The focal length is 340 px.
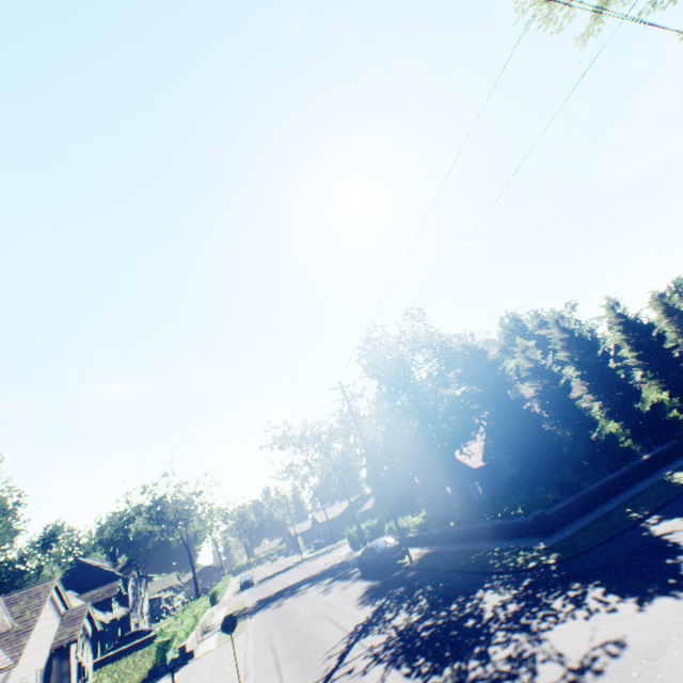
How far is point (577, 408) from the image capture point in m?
19.1

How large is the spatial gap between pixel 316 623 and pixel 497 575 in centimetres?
916

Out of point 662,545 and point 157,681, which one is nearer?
point 662,545

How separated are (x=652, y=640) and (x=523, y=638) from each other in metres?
2.64

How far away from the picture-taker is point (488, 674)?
7.02m

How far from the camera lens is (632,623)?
22.0 ft

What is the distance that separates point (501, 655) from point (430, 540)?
17.4 meters

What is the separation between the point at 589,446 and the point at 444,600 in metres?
12.8

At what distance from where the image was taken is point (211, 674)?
1479 centimetres

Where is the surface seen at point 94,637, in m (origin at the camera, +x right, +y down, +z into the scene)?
(-24.57, 29.46, 33.97)

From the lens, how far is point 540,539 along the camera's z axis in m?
14.1

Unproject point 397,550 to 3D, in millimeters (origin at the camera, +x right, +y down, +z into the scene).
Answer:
(3494, 13011, 21297)

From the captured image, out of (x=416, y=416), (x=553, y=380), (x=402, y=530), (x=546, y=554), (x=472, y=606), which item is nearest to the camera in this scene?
(x=472, y=606)

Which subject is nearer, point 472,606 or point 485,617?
point 485,617

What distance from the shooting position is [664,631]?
242 inches

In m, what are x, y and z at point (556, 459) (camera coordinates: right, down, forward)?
(10.77, 5.91, 17.11)

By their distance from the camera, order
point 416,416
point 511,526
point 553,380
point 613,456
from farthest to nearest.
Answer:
point 416,416
point 553,380
point 613,456
point 511,526

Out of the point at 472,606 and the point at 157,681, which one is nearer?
the point at 472,606

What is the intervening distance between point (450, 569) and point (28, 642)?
89.7 feet

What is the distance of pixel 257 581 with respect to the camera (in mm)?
54938

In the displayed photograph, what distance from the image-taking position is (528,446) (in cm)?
1752

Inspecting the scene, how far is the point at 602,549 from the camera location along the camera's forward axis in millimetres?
10812

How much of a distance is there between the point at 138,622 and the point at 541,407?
57072 millimetres
